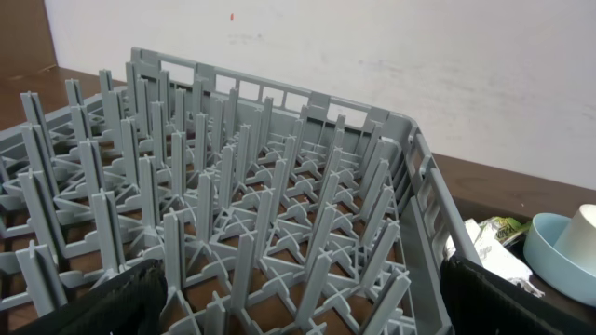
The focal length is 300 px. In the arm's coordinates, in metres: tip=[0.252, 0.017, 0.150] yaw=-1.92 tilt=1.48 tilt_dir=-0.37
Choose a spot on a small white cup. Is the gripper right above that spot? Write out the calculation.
Small white cup: at (575, 242)
Where the gripper would land: below the image
Error right in the image ≈ 0.351 m
Error up in the image ≈ 0.191 m
Image right, in the arm's axes = (cos(yaw), sin(yaw)) = (cos(-1.92), sin(-1.92)) = (-0.342, -0.940)
Image up, in the arm's axes = (-sin(yaw), cos(yaw)) = (0.940, -0.342)
Move = error right × image right + error up × image up = 0.351 × (-0.342, -0.940) + 0.191 × (0.940, -0.342) = (0.059, -0.395) m
Target = tip + move = (0.252, 0.017) + (0.059, -0.395) = (0.311, -0.378) m
Distance to move = √(0.059² + (-0.395)²) = 0.399 m
Lined up (within 0.02 m)? 0.399 ≥ 0.02, so no
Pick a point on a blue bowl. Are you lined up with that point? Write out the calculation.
Blue bowl: at (562, 274)
Where the gripper would land: below the image
Error right in the image ≈ 0.337 m
Error up in the image ≈ 0.167 m
Image right, in the arm's axes = (cos(yaw), sin(yaw)) = (cos(-1.92), sin(-1.92)) = (-0.342, -0.940)
Image up, in the arm's axes = (-sin(yaw), cos(yaw)) = (0.940, -0.342)
Move = error right × image right + error up × image up = 0.337 × (-0.342, -0.940) + 0.167 × (0.940, -0.342) = (0.042, -0.374) m
Target = tip + move = (0.252, 0.017) + (0.042, -0.374) = (0.294, -0.357) m
Distance to move = √(0.042² + (-0.374)²) = 0.376 m
Lined up (within 0.02 m)? 0.376 ≥ 0.02, so no
